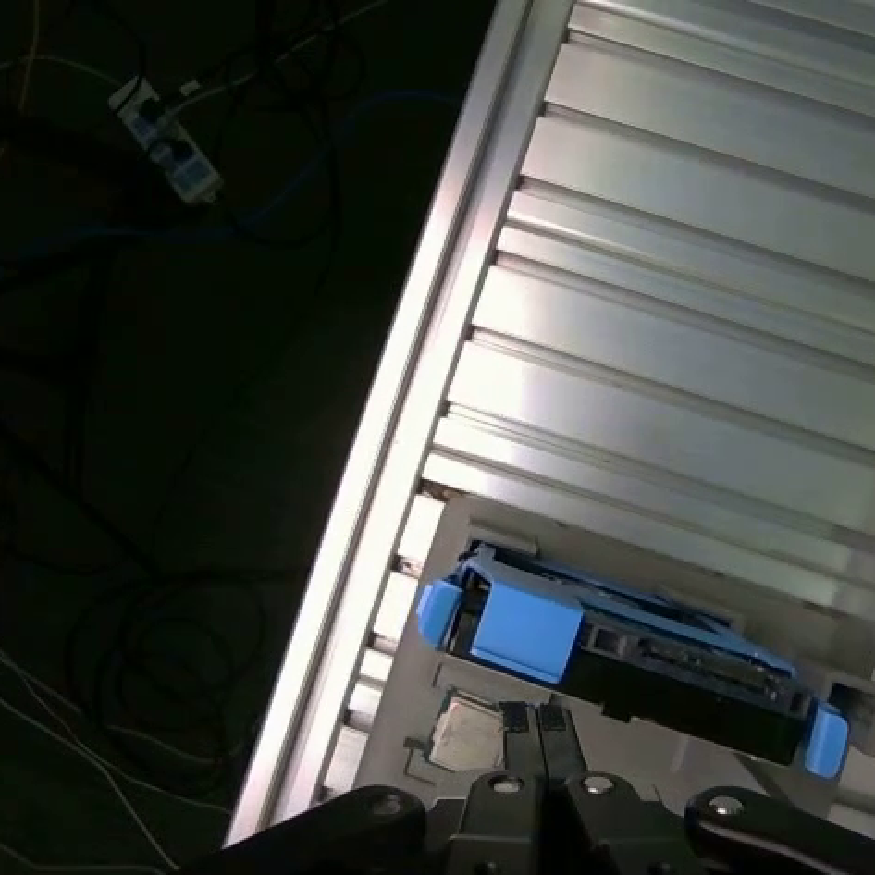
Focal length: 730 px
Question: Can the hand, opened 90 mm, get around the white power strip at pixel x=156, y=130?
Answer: yes

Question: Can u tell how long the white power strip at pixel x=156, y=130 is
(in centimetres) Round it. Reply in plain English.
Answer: Physically, the white power strip at pixel x=156, y=130 is about 24 cm in length.

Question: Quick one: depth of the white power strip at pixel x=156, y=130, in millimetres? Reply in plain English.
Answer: The white power strip at pixel x=156, y=130 sits 1197 mm from the camera.

